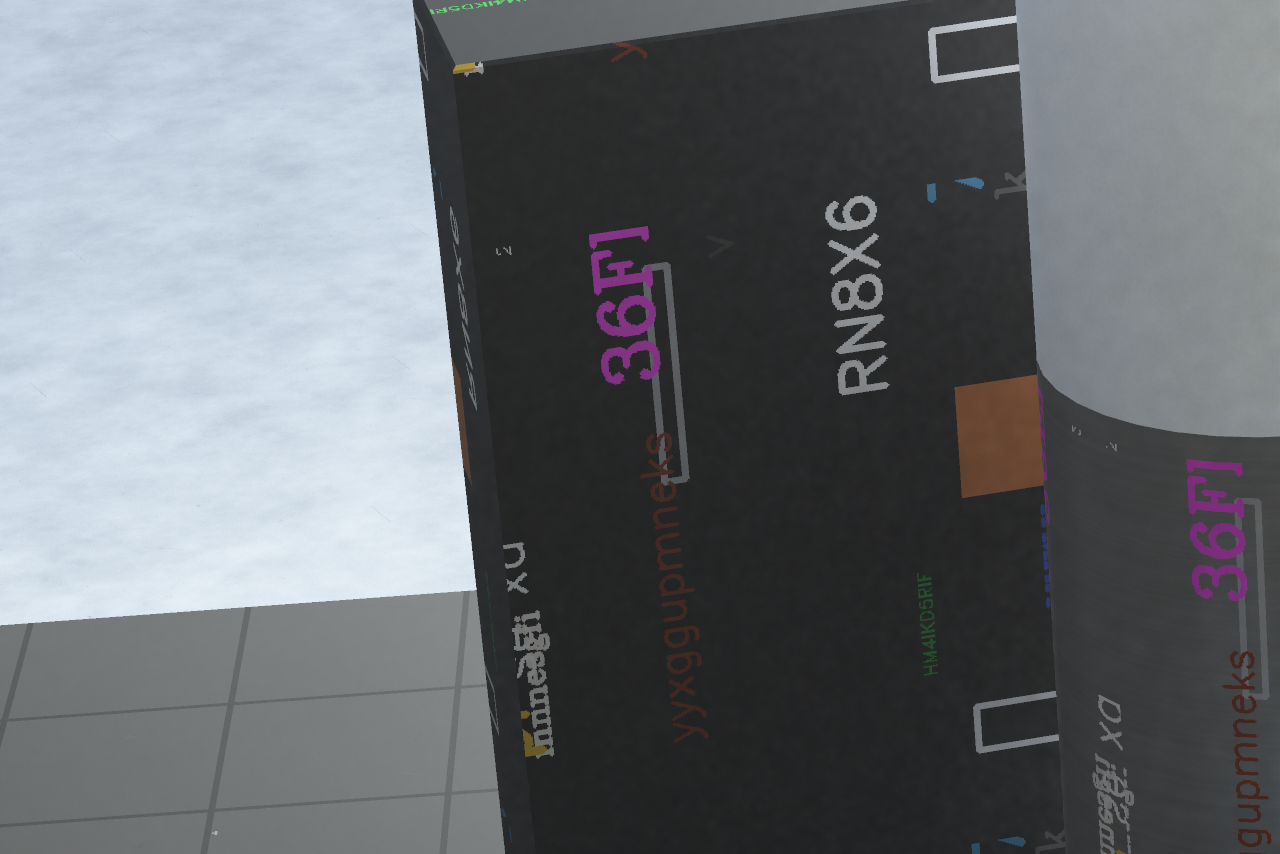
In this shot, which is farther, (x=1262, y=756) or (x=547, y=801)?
(x=547, y=801)

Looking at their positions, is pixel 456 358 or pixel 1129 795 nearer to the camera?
pixel 1129 795

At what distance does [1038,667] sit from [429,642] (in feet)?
0.69

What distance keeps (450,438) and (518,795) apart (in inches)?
74.32

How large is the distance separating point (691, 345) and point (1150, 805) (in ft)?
0.45

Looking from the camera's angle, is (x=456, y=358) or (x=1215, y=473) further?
(x=456, y=358)

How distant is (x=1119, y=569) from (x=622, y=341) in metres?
0.13

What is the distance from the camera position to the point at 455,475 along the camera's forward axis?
291.0cm

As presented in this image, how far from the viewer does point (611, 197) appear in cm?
100.7

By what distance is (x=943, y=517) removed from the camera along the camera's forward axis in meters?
1.05

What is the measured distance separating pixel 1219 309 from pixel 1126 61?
0.05 metres

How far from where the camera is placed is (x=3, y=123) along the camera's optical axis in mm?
3523

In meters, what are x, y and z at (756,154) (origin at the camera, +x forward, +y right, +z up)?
(1.009, 0.023, 0.053)

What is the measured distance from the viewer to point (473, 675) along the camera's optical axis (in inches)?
47.56

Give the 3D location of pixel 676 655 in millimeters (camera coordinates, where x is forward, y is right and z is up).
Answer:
(1048, 7, -46)

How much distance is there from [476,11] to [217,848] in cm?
22.1

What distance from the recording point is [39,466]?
2973 millimetres

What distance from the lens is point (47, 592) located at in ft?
9.23

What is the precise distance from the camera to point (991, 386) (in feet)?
3.40

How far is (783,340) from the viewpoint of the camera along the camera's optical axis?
1025 millimetres

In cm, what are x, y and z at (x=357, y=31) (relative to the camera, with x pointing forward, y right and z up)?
(363.7, -19.9, 27.9)
